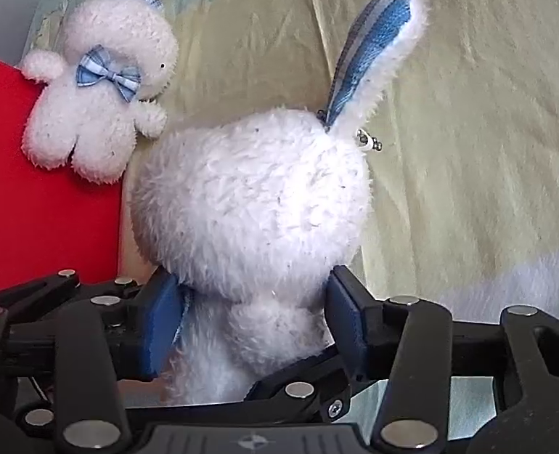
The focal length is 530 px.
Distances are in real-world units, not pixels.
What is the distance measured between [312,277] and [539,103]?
9.5 cm

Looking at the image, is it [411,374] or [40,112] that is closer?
[411,374]

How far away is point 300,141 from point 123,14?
0.710ft

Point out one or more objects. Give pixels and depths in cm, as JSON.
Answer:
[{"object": "small rabbit", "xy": [99, 102], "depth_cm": 30.4}, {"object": "big white rabbit", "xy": [253, 196], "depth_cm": 12.7}]

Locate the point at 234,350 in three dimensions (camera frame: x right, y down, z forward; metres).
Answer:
(-0.011, 0.031, 0.132)

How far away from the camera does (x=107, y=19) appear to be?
11.52 inches

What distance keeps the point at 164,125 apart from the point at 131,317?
24.4 centimetres

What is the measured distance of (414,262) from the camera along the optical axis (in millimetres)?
181

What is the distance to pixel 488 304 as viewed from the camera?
157 mm

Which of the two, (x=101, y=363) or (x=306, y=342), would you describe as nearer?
(x=101, y=363)

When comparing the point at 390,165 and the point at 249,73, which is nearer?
the point at 390,165

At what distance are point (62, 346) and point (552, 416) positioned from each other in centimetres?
7.2

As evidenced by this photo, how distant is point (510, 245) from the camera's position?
0.156 metres

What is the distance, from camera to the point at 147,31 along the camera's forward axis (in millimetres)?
303

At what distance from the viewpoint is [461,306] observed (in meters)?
0.164

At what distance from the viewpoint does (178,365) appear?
137 millimetres

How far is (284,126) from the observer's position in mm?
137

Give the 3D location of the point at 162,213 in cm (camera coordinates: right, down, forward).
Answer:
(-2.8, -0.3, 13.0)
